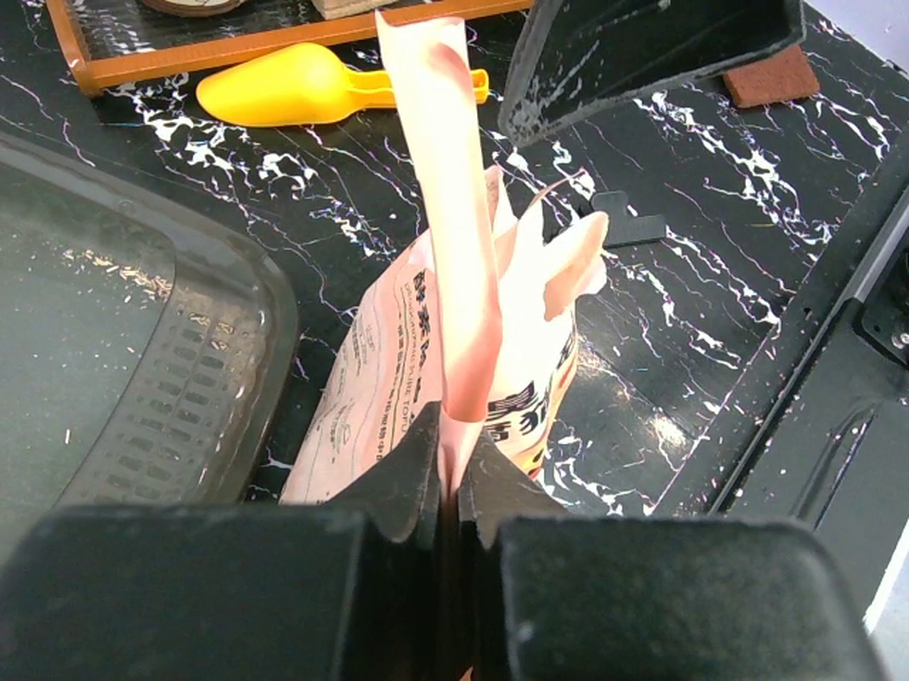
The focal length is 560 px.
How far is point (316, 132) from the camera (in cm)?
44.5
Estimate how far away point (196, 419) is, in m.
0.28
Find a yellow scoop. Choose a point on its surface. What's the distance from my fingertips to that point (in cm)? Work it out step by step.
Where the fingertips would meet: at (449, 417), depth ≈ 14.9 cm
Yellow scoop: at (294, 85), depth ≈ 41.7 cm
Forward = object depth − fingertip depth = 41.7 − 14.9 = 26.8 cm
Right of the fingertips ≈ -12.1 cm
Down from the fingertips ≈ -21.7 cm
Total distance = √(forward² + right² + down²) = √(26.8² + (-12.1)² + (-21.7)²) = 36.5 cm
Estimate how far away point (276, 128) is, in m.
0.44
